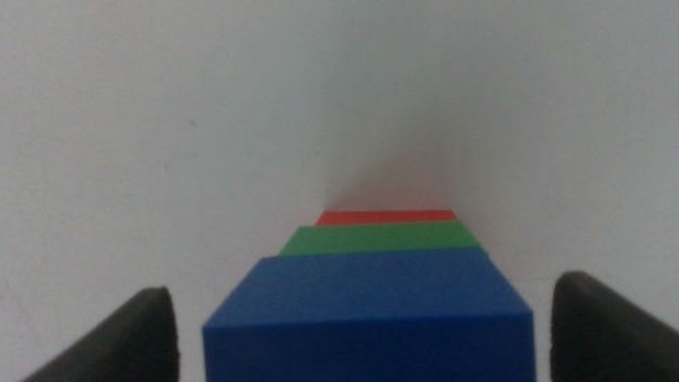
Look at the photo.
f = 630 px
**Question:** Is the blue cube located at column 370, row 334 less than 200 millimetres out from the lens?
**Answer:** yes

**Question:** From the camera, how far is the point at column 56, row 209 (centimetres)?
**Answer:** 25.4 centimetres

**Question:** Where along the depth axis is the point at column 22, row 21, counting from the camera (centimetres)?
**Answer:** 24.9 centimetres

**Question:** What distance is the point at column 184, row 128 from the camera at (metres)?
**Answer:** 0.247 metres

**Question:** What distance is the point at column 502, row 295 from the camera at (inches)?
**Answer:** 5.4 inches

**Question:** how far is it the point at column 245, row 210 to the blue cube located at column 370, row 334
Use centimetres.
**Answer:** 13.6 centimetres

